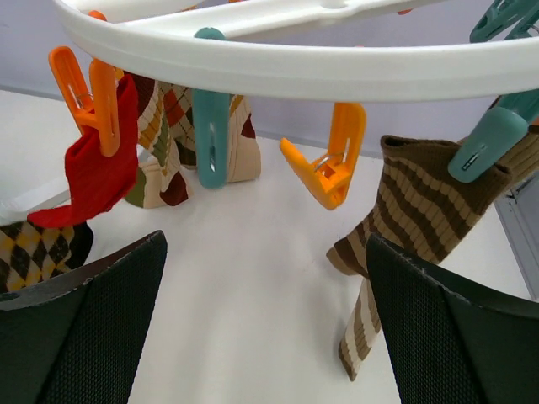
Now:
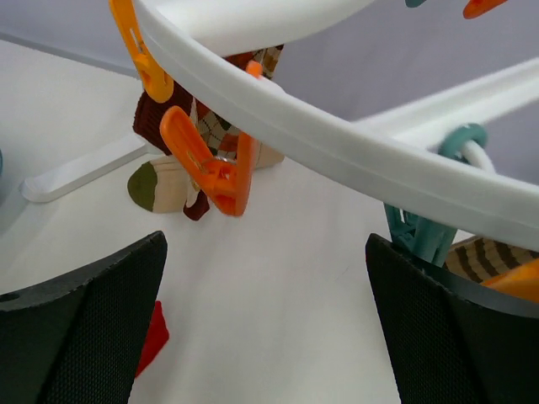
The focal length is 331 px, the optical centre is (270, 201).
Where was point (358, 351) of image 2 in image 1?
[327, 335]
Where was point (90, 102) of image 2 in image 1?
[68, 131]
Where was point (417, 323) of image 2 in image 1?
on the gripper
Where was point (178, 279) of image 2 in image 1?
hidden
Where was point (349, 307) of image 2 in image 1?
[317, 295]
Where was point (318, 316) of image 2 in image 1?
[286, 304]
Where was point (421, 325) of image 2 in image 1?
on the gripper
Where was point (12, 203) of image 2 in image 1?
out of view
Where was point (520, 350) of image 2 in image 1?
on the gripper
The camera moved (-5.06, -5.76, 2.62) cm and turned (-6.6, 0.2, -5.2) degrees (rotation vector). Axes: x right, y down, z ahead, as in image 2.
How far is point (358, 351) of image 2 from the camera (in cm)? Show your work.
Same point in image 1: (327, 335)
Lens distortion: small
Corrected for the turn = (327, 335) rotated by (6.6, -0.2, 5.2) degrees = (313, 297)
Parallax in y = 297 - 351 = -54 px
Pixels from centre = 297 - 201 = 96 px
Depth = (focal length * move down - pixels from centre * move ahead) / parallax = (331 * (-5.76) - 96 * 2.62) / (-54) = (-1906.56 - 251.52) / (-54) = -2158.08 / (-54) = 40.0 cm
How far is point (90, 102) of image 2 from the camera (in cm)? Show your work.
Same point in image 1: (68, 131)
Lens distortion: small
Corrected for the turn = (68, 131) rotated by (6.6, -0.2, 5.2) degrees = (68, 71)
Parallax in y = 71 - 102 = -31 px
Pixels from centre = 71 - 201 = -130 px
Depth = (focal length * move down - pixels from centre * move ahead) / parallax = (331 * (-5.76) - (-130) * 2.62) / (-31) = (-1906.56 - (-340.6)) / (-31) = -1565.96 / (-31) = 50.5 cm
